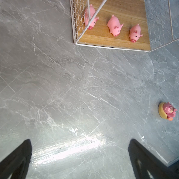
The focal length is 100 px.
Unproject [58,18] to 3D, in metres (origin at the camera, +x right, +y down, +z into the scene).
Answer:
(-0.077, -0.166, 0.243)

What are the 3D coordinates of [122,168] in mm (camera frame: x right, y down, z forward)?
(97, 220, 313)

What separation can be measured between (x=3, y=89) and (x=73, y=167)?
0.746 ft

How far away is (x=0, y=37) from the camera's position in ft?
0.606

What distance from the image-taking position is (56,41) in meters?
0.237

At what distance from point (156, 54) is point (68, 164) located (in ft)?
1.576

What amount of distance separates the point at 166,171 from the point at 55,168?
232 mm

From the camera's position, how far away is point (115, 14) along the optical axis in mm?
318

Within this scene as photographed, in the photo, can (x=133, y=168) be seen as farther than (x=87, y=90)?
No

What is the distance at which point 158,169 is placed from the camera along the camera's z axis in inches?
2.63

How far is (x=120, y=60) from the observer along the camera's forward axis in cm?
33.5

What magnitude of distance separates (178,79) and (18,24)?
2.097ft

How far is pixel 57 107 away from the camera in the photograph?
23.1 cm

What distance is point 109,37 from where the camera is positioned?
30.0 centimetres

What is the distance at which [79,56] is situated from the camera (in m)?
0.265

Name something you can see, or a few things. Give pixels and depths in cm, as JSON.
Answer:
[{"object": "pink bear", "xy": [167, 110], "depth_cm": 38.8}]

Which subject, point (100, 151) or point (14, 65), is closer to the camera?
point (14, 65)
